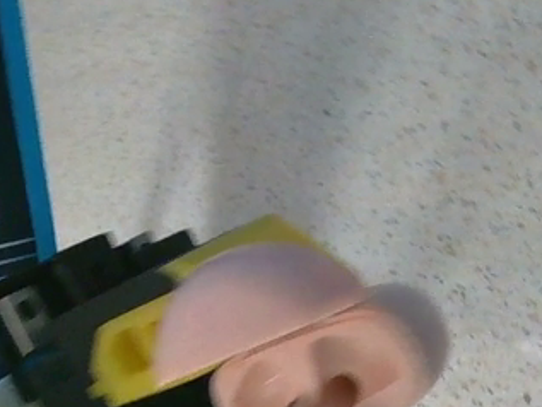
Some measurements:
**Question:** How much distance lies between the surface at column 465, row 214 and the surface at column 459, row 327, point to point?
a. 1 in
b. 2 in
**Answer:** b

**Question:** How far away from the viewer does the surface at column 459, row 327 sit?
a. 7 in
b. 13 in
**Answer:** b

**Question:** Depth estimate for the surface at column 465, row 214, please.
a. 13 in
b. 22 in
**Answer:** a

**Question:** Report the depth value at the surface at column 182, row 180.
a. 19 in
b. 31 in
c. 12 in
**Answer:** a

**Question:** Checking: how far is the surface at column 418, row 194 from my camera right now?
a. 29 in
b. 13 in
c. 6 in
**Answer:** b

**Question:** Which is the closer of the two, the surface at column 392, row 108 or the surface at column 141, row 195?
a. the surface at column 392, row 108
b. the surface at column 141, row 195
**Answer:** a

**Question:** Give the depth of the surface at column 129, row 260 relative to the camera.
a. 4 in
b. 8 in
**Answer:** b

